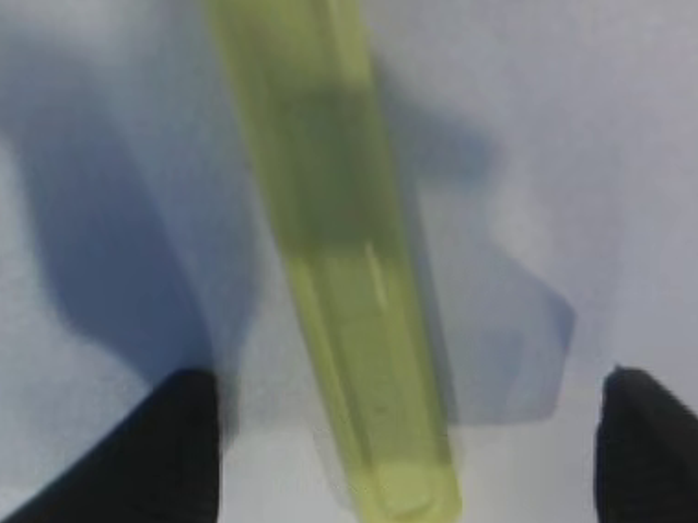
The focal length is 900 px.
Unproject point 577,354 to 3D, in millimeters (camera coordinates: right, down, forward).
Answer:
(32, 13, 129)

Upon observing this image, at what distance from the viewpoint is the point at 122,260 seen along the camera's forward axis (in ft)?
0.36

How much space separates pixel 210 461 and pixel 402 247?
3.6 cm

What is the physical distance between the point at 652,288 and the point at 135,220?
7.0 centimetres

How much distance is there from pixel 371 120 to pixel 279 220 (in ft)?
0.05

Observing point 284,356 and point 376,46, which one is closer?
point 376,46

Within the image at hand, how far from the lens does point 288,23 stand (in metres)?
0.09

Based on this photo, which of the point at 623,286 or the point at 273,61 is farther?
the point at 623,286

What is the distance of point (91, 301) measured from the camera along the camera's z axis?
112mm

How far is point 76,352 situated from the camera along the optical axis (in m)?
0.12

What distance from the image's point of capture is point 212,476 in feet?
0.39

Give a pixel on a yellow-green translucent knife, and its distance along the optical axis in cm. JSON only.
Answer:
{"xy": [336, 209], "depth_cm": 10.3}

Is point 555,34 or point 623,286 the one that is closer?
point 555,34

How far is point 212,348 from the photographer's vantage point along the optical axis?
4.67 inches

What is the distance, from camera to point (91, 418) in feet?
0.40

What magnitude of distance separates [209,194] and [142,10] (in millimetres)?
23

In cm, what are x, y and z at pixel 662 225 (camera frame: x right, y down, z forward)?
(4.2, -0.5, 11.9)

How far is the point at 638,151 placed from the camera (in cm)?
11.2
